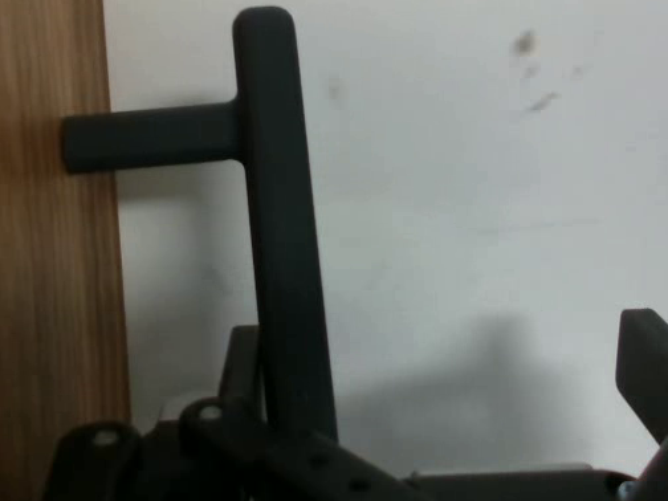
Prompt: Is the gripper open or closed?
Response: The gripper is open, with its fingers spread apart.

Prompt: Tell me the distance from the viewpoint to the surface at (150, 81). Report lengths in mm. Roughly is fine.
Response: 239 mm

Prompt: What is the distance between the camera and the handle at pixel (280, 222)? Report lengths in mm. Roughly is fine.
Response: 171 mm

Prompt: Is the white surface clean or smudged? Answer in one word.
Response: Smudged

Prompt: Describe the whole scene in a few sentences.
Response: A black T-shaped object extends up from near the bottom of the view, with a short bar sticking out to the left. Behind it is a white surface with a few dark smudges, and a strip of brown wood grain runs down the left side. Dark gripper parts show along the bottom and right edges.

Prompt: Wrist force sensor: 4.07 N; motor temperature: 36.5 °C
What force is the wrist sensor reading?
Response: The wrist force sensor reads 4.07 N.

